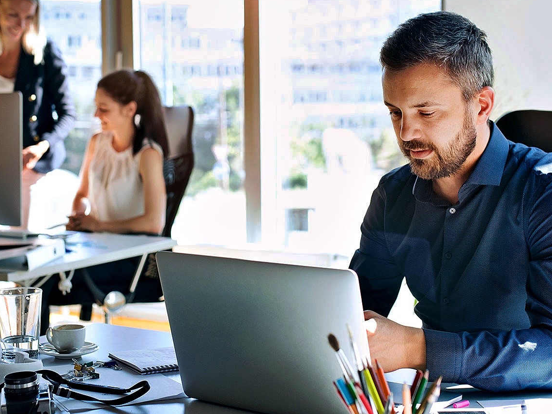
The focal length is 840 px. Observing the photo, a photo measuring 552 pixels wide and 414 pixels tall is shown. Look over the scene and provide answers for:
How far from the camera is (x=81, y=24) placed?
4.98m

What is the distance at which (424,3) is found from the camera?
3.89 metres

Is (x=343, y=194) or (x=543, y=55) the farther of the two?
(x=343, y=194)

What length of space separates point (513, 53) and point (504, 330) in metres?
2.37

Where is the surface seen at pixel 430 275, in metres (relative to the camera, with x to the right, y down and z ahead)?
(0.31, 0.14, 1.69)

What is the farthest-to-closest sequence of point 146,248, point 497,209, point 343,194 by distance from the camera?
point 343,194, point 146,248, point 497,209

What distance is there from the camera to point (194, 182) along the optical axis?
4.70 metres

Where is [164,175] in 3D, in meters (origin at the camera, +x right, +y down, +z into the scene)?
(-0.46, -0.13, 3.49)

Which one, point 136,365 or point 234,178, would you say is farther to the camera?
point 234,178

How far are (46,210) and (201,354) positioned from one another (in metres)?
4.08

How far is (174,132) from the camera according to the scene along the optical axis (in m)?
3.55

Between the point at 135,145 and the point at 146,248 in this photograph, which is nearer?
the point at 146,248

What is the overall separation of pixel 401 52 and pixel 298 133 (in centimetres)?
276

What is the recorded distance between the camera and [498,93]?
11.8 feet

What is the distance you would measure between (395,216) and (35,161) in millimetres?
2988

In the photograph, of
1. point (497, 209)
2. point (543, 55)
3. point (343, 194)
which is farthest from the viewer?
point (343, 194)

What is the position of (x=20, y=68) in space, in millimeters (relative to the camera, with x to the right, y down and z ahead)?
(-1327, -718, 4456)

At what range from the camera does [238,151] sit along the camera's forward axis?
4520 millimetres

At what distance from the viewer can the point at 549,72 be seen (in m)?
3.45

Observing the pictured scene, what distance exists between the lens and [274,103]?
4.41 meters

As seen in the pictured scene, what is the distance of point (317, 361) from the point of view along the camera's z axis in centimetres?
104

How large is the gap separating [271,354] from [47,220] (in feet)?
13.8

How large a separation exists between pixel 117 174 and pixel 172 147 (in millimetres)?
277
